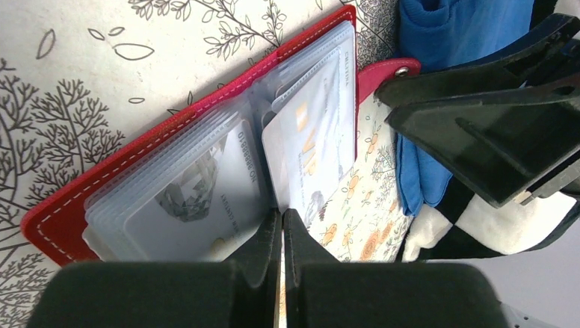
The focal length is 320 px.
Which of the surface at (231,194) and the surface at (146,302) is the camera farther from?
surface at (231,194)
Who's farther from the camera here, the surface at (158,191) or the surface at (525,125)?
surface at (525,125)
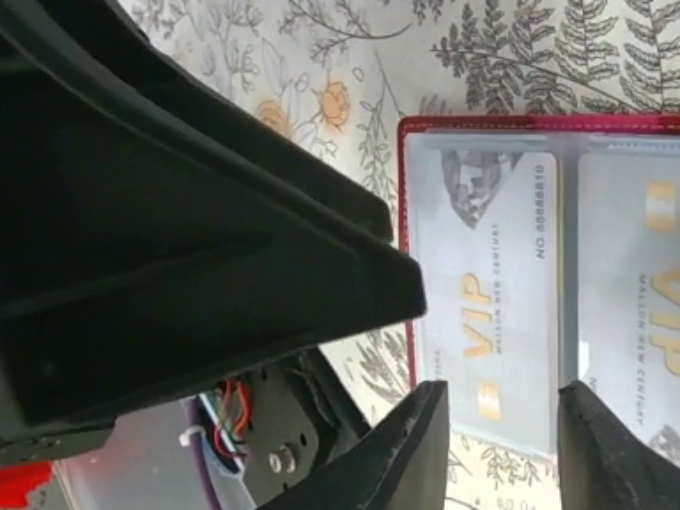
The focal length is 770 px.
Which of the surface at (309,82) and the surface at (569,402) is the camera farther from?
surface at (309,82)
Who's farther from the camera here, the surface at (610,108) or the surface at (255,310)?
surface at (610,108)
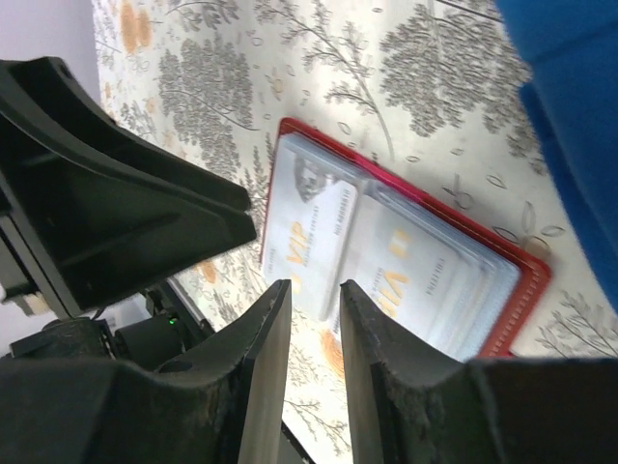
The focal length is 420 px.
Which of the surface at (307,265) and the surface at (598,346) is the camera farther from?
surface at (307,265)
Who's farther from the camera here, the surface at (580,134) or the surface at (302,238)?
surface at (302,238)
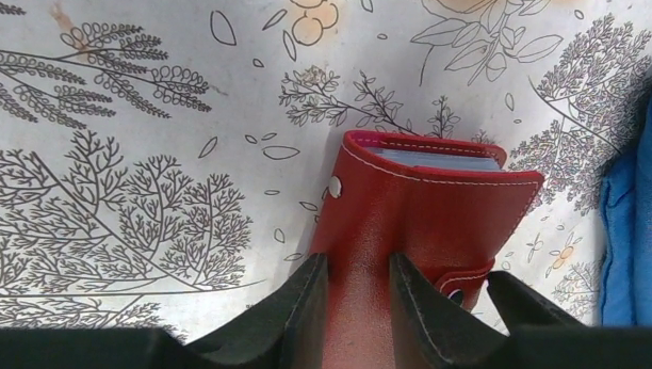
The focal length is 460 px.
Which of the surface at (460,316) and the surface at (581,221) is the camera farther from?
surface at (581,221)
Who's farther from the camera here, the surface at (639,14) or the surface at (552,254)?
surface at (552,254)
